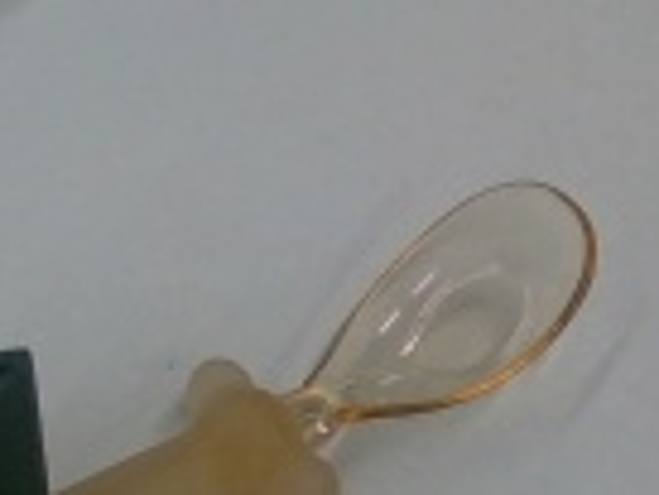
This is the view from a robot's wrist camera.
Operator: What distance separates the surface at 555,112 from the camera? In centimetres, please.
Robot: Somewhere near 19.0 centimetres.
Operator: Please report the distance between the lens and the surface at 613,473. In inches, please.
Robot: Roughly 5.6 inches.
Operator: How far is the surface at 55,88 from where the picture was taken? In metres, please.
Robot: I'd estimate 0.192 metres.
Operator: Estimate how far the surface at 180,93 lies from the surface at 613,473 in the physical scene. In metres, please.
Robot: My estimate is 0.101 metres.
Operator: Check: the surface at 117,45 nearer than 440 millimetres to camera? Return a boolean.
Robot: true
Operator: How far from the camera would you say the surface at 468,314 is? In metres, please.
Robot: About 0.160 metres.
